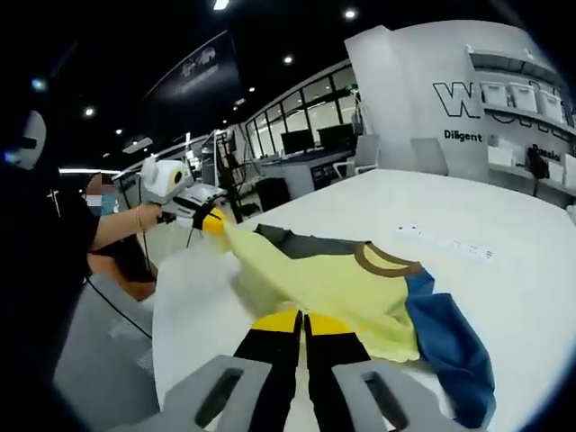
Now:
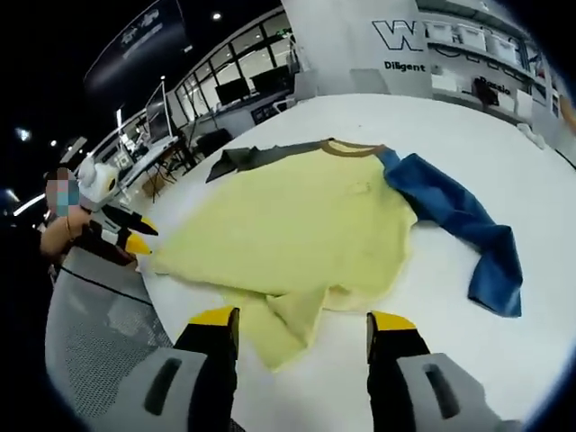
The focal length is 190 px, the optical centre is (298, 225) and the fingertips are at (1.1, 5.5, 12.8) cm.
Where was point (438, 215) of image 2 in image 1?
[439, 365]
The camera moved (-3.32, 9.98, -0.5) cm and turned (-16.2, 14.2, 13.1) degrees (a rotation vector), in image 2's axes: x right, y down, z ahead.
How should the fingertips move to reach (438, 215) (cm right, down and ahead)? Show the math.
In image 1: (439, 365)
Lens distortion: too large to triangulate
Depth ~ 17.4 cm
Right of the camera ~ 15.9 cm
Down from the camera ~ -1.2 cm
Offset = (right, down, depth) - fingertips = (15.9, -1.2, 17.4) - (1.1, 5.5, 12.8) = (14.8, -6.7, 4.6) cm
Is that point where the fingertips would close? no
